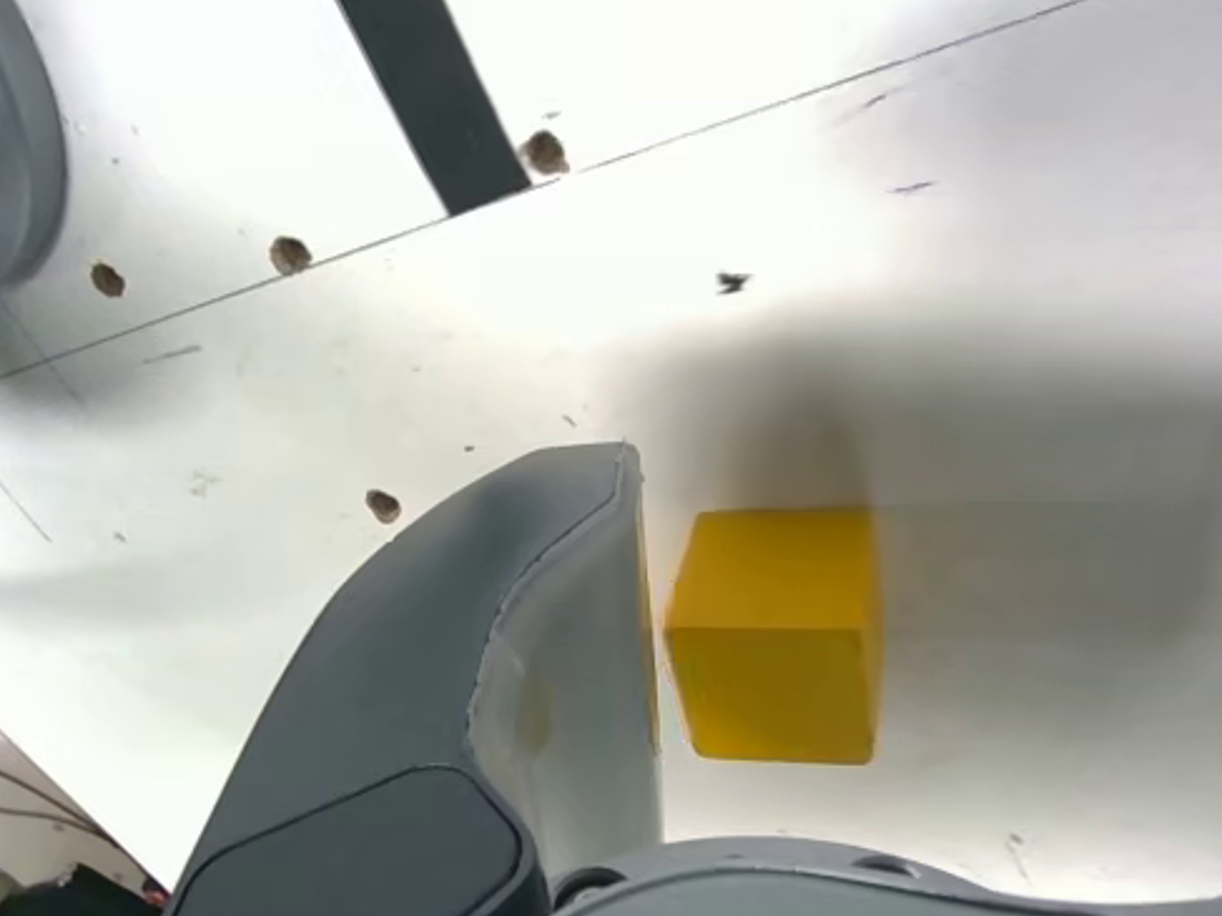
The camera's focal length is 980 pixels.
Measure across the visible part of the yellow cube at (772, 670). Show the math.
Actual size ≈ 5.5 cm
Endpoints: (772, 510), (772, 761)
Apparent size = 761 − 510 = 251 px
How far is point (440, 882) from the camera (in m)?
0.067
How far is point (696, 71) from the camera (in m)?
0.169
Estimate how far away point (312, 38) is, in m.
0.181
